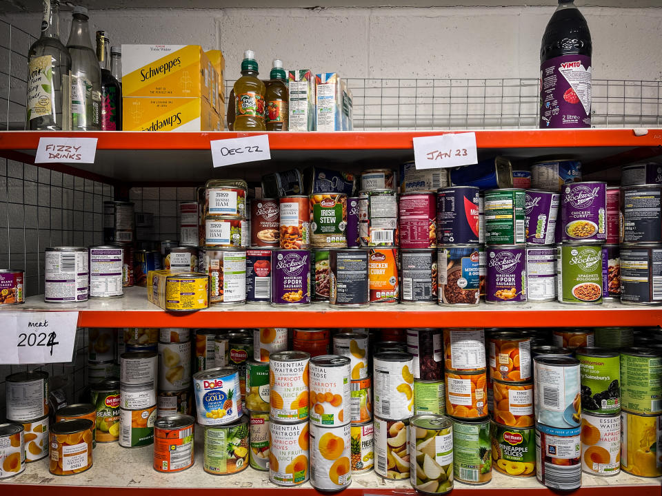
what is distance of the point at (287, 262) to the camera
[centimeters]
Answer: 98.5 cm.
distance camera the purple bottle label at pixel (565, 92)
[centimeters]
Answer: 98.7 cm.
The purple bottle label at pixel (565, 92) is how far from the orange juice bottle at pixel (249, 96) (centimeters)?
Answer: 62.5 cm.
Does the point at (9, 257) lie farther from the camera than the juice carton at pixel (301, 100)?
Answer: Yes.
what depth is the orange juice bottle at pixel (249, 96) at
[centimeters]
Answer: 105.0 cm.
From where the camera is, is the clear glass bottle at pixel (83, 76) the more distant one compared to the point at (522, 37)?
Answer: No.
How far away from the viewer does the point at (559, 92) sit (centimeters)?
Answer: 99.1 cm.
